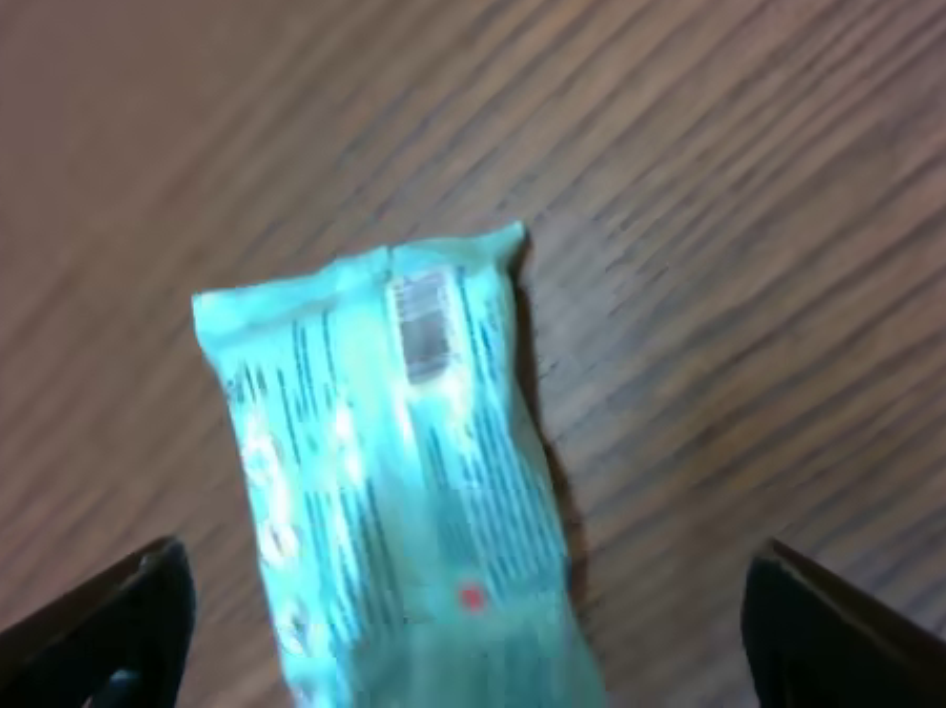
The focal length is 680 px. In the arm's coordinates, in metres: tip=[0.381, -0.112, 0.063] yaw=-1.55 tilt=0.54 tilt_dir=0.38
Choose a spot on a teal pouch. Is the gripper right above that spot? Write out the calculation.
Teal pouch: at (398, 486)
Spot straight below the gripper: (517, 504)
Gap right in the image ~ -0.026 m
Gap up in the image ~ 0.005 m
Image right, in the arm's axes = (cos(yaw), sin(yaw)) = (cos(-1.55), sin(-1.55)) = (0.021, -1.000)
Image up, in the arm's axes = (-sin(yaw), cos(yaw)) = (1.000, 0.021)
Move = gap right * image right + gap up * image up = -0.026 * (0.021, -1.000) + 0.005 * (1.000, 0.021) = (0.004, 0.026) m
Goal = tip + move = (0.381, -0.112) + (0.004, 0.026) = (0.385, -0.086) m
Distance to move = sqrt(0.004**2 + 0.026**2) = 0.026 m
Lined up (within 0.02 m)? 0.026 >= 0.02, so no
